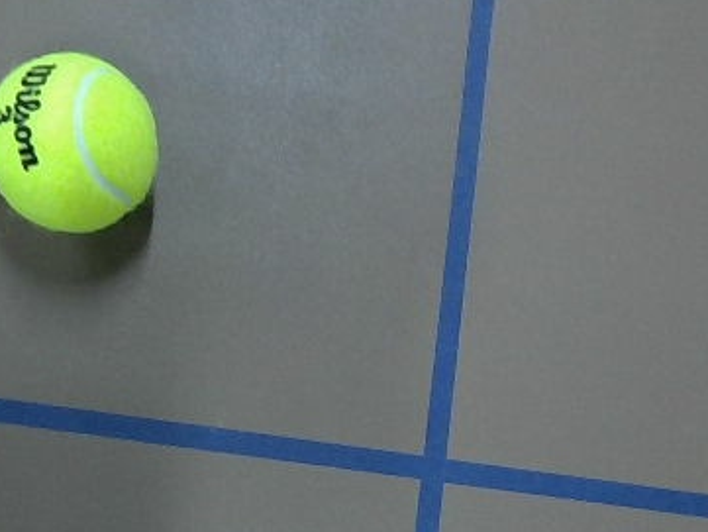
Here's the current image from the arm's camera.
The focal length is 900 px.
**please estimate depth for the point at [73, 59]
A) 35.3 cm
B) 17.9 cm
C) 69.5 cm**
A

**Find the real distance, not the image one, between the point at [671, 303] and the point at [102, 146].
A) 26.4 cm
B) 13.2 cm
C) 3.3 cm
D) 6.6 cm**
A

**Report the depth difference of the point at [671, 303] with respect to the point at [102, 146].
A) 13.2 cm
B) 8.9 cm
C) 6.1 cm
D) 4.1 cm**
B

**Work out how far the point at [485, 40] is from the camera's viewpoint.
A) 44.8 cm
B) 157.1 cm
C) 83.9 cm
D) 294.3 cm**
A

